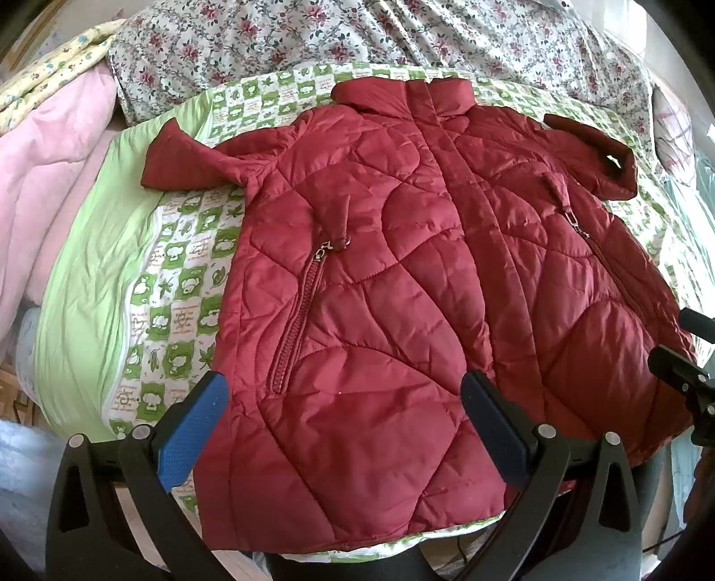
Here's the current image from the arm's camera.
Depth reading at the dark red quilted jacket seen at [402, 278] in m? about 0.255 metres
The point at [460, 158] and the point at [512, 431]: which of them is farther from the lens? the point at [460, 158]
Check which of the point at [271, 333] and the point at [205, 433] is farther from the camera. the point at [271, 333]
